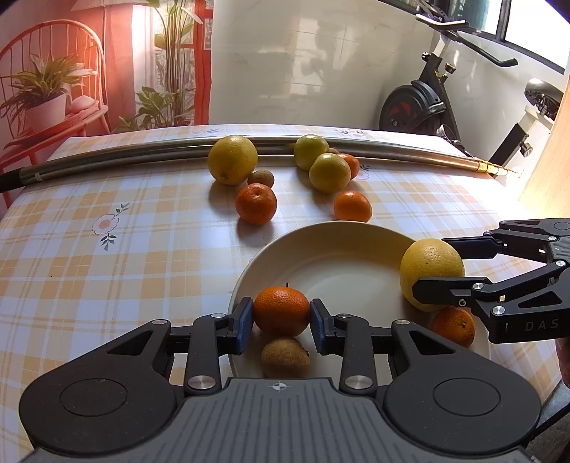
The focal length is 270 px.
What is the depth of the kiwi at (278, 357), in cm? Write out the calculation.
Real size ≈ 2.7 cm
Edge pixels: (260, 358), (309, 357)
Size in pixels = √((309 − 260)² + (358 − 357)²) = 49 px
Depth = focal length × real size ÷ size in pixels = 270 × 2.7 ÷ 49 = 14.9 cm
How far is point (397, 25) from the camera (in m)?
1.043
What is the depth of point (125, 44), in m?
0.576
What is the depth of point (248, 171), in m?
0.279
